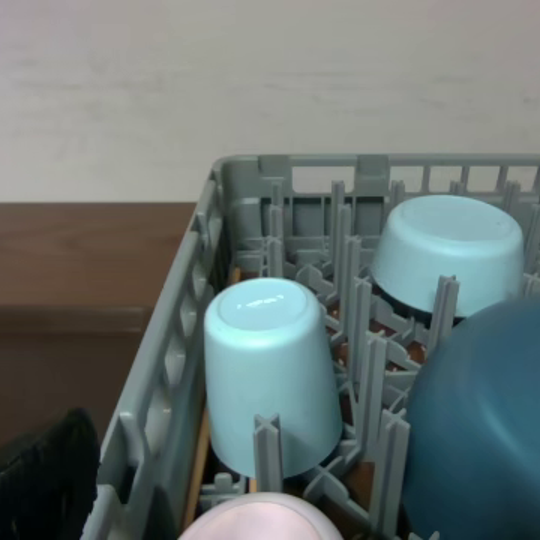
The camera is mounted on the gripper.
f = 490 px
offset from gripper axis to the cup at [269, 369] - left: 27 mm, then down: 63 mm
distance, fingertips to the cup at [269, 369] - 130 mm
